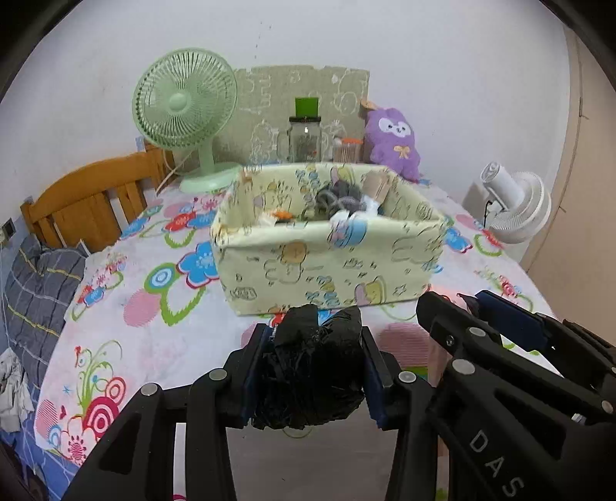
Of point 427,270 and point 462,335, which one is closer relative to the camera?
point 462,335

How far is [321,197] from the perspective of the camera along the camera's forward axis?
26.3 cm

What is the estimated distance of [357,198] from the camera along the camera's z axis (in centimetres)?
26.1

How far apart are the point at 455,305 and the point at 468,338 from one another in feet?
0.101

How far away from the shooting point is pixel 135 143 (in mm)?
489

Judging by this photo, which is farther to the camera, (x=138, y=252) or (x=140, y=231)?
(x=140, y=231)

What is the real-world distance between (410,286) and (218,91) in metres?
0.438

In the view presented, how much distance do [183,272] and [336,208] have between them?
8.00 inches

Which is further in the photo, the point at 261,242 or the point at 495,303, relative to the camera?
the point at 261,242

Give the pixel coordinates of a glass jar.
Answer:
[305,139]

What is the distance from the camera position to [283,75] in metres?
0.457

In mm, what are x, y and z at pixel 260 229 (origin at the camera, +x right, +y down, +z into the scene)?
(-34, -27, 158)

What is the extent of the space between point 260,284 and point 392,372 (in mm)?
133

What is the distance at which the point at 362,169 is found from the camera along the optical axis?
281 mm

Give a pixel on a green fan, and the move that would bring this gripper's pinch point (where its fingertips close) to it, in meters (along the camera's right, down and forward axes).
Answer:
(185, 112), offset (-0.225, -0.317, 0.183)

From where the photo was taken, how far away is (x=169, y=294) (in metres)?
0.243

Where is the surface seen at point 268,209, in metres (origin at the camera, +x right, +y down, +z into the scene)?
(-0.055, -0.079, 0.302)

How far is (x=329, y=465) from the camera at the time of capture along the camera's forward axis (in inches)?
4.87

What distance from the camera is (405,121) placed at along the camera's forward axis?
1.688 ft

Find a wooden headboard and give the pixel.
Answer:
(89, 204)
